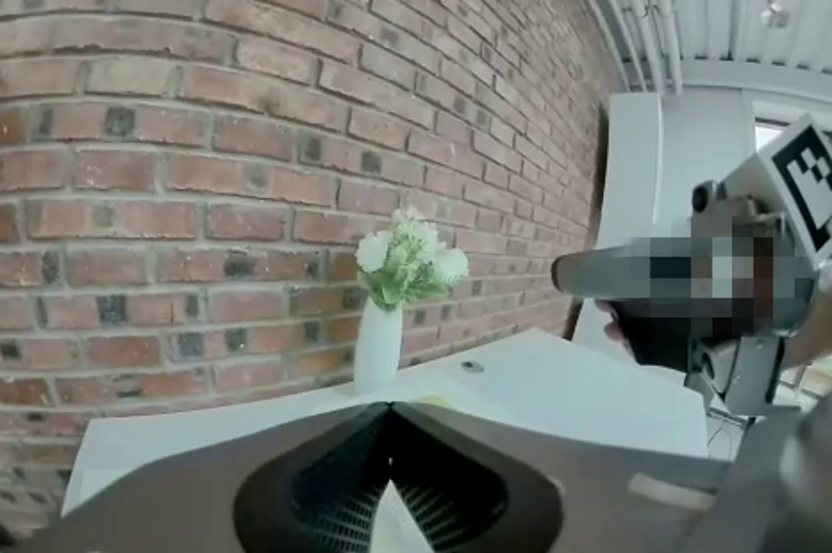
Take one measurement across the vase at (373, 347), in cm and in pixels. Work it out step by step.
Real size ≈ 7.0 cm
Opposite edges: (356, 345), (398, 352)
Size in pixels = sqrt((398 - 356)^2 + (352 - 345)^2) = 43 px
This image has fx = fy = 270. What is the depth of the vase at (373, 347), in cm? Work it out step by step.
Depth = focal length * real size / size in pixels = 270 * 7.0 / 43 = 44.0 cm
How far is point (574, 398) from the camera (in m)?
0.52
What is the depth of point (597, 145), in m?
1.15
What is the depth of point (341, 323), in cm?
46.9
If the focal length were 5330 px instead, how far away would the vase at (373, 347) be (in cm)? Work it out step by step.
Depth = focal length * real size / size in pixels = 5330 * 7.0 / 43 = 867.7 cm
